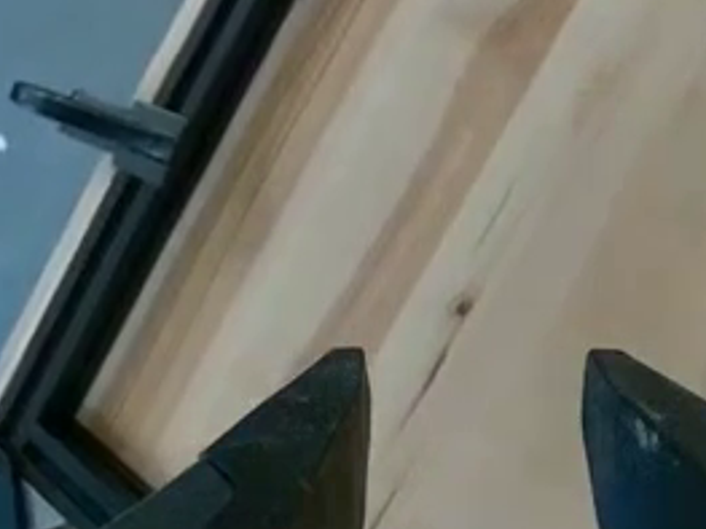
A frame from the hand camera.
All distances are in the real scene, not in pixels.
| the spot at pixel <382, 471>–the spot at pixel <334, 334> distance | 4.8 centimeters. |
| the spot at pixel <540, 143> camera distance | 26.9 centimeters. |
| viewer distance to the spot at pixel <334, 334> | 29.5 centimeters. |
